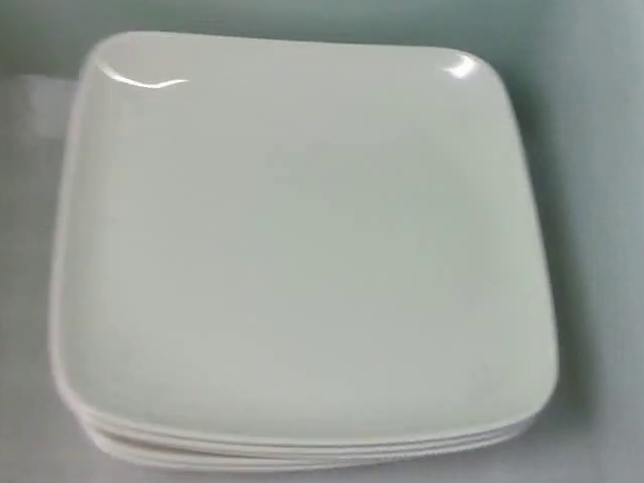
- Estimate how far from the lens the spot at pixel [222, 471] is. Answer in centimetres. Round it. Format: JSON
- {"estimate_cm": 45}
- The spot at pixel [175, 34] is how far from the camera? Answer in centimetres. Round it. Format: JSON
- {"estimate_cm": 52}
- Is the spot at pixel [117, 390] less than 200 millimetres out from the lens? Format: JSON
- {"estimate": false}
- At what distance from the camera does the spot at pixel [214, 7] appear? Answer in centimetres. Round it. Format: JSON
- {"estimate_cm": 53}
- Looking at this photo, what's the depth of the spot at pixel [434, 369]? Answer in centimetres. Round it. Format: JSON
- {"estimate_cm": 43}
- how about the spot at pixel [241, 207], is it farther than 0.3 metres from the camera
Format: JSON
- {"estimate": true}
